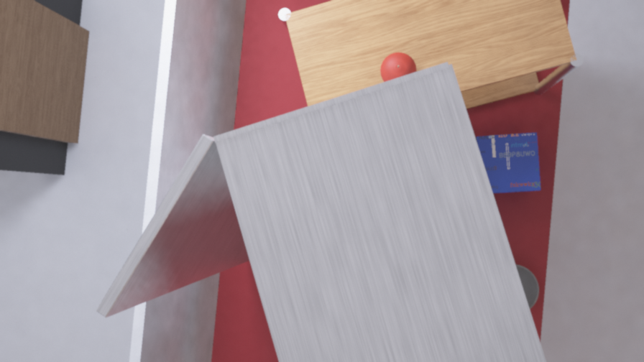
What's the camera's distance to the box seen at <511, 161>?
(1) 4 feet
(2) 2 feet
=> 1
Please report the distance between the lens and the point at <347, 76>.
(1) 8 feet
(2) 4 feet
(3) 2 feet
=> 2
Find the distance between the point at <404, 347> and the camera. Roughly is fine.
=> 2 feet.
How much distance separates the camera from the point at <75, 197>?
(1) 5 feet
(2) 8 feet
(3) 2 feet
(4) 3 feet
=> 2
Range to the point at <560, 178>?
(1) 7 feet
(2) 3 feet
(3) 4 feet
(4) 5 feet
=> 1
